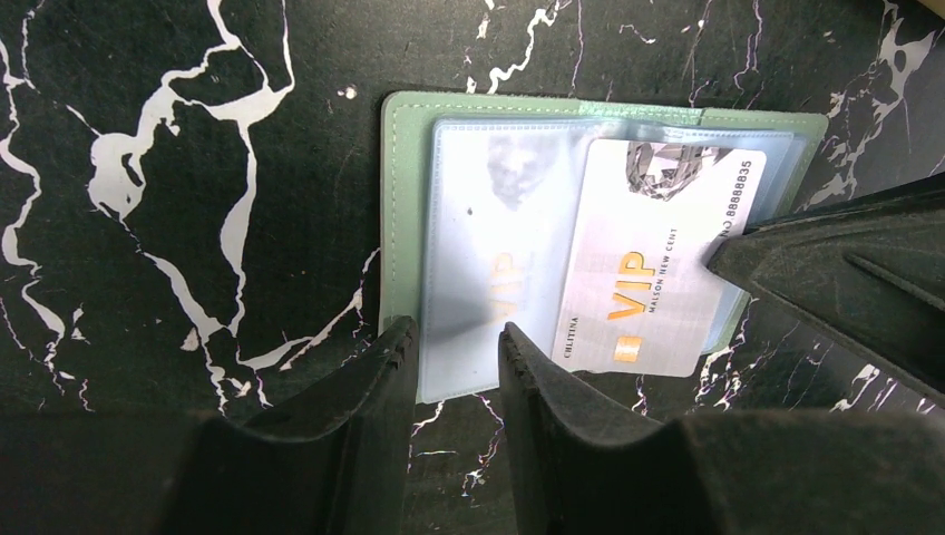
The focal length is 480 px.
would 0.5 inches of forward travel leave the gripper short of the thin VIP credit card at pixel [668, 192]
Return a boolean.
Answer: true
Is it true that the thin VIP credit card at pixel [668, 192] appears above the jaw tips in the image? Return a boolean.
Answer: true
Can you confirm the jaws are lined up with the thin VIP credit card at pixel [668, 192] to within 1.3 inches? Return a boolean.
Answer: false
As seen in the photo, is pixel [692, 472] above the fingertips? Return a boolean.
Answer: false
